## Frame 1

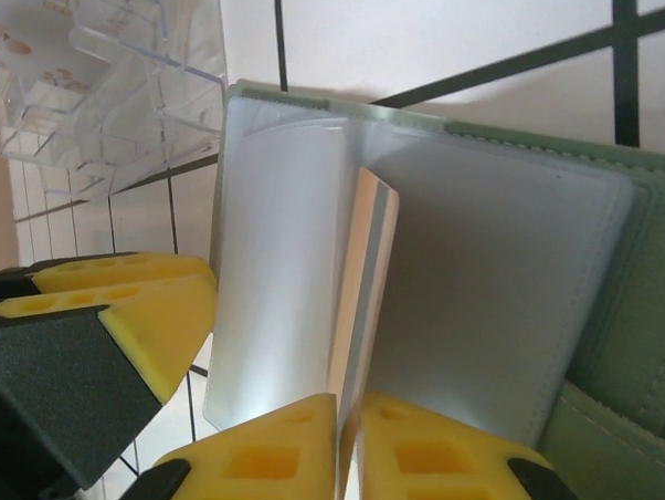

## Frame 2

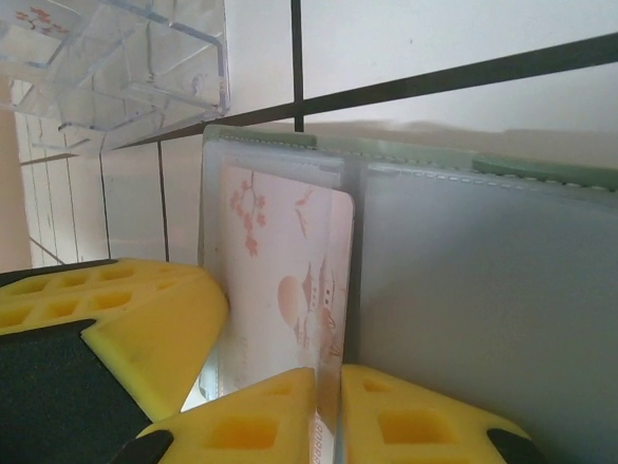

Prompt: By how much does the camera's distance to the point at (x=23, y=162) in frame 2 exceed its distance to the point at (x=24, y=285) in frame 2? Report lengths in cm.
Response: 42.0

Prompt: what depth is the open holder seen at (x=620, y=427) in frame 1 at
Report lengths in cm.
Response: 7.8

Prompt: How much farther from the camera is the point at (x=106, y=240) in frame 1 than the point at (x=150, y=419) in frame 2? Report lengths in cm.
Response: 20.2

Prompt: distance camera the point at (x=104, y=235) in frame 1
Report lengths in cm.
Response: 31.0

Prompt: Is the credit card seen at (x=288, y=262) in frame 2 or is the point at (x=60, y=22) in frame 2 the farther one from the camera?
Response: point at (x=60, y=22) in frame 2

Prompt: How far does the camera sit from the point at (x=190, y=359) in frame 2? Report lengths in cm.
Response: 11.5

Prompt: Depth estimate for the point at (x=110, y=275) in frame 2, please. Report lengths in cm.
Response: 13.0

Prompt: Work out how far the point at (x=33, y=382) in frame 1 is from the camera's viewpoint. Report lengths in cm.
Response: 11.6

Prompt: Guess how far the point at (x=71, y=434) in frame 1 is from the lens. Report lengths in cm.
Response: 12.3

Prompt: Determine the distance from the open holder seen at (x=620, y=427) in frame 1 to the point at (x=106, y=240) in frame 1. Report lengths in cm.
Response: 31.4

